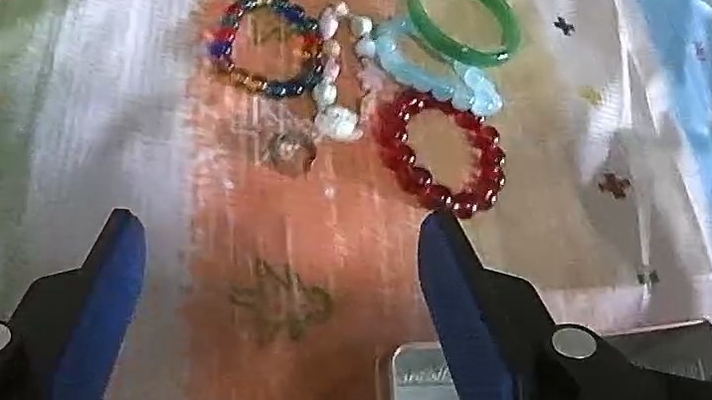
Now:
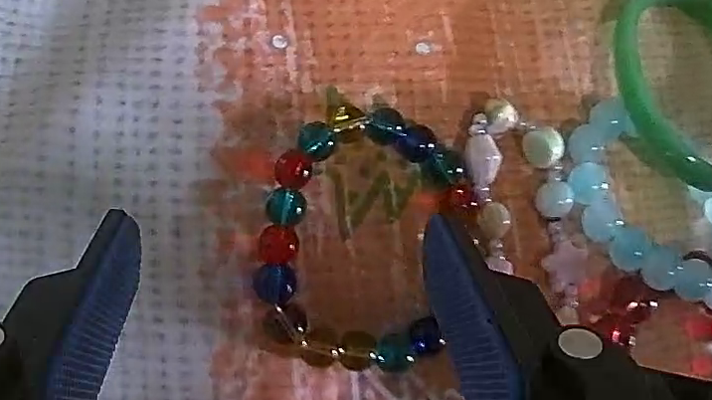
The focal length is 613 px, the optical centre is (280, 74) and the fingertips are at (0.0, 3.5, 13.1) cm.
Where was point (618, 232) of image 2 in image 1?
[400, 66]
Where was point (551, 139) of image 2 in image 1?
[365, 22]
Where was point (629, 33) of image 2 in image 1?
out of view
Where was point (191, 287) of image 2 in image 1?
[180, 48]
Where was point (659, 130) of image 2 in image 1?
[433, 34]
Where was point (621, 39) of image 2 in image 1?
out of view
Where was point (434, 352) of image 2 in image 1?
[296, 95]
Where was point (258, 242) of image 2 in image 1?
[216, 36]
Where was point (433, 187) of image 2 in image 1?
[302, 34]
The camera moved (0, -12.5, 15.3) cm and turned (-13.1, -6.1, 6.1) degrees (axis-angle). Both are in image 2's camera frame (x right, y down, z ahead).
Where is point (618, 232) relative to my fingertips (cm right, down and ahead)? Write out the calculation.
Match in image 1: (400, 66)
Lens distortion: large, but it mostly cancels out here
With the camera's turn undone = (400, 66) rotated by (13.1, 6.1, -6.1) degrees = (465, -97)
Parallax in y = -97 - 232 = -329 px
Pixels from centre = -97 - 74 = -171 px
Depth = (focal length * move down - pixels from centre * move ahead) / parallax = (613 * (-12.5) - (-171) * 15.3) / (-329) = (-7662.5 - (-2616.3)) / (-329) = -5046.2 / (-329) = 15.3 cm
Right of the camera ~ 9.7 cm
Down from the camera ~ 4.5 cm
Offset = (right, down, depth) - fingertips = (9.7, 4.5, 15.3) - (0.0, 3.5, 13.1) = (9.7, 1.0, 2.2) cm
Between the fingers? no
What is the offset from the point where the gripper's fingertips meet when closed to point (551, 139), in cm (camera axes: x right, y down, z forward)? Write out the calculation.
Match in image 1: (365, 22)
Lens distortion: large, but it mostly cancels out here
With the camera's turn undone = (365, 22) rotated by (13.1, 6.1, -6.1) degrees = (425, -140)
Parallax in y = -140 - 139 = -279 px
Pixels from centre = -140 - 74 = -214 px
Depth = (focal length * move down - pixels from centre * move ahead) / parallax = (613 * (-12.5) - (-214) * 15.3) / (-279) = (-7662.5 - (-3274.2)) / (-279) = -4388.3 / (-279) = 15.7 cm
Right of the camera ~ 7.5 cm
Down from the camera ~ 1.8 cm
Offset = (right, down, depth) - fingertips = (7.5, 1.8, 15.7) - (0.0, 3.5, 13.1) = (7.5, -1.7, 2.6) cm
Between the fingers? no
